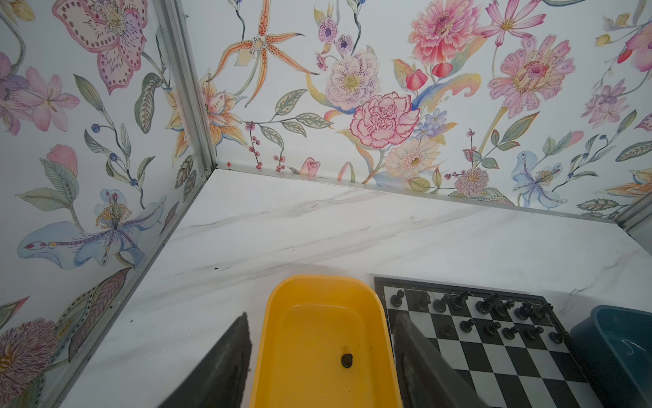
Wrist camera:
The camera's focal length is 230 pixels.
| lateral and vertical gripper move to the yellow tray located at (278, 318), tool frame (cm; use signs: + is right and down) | -6.4, 22.0 |
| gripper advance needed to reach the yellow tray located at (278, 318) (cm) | 17.4 |
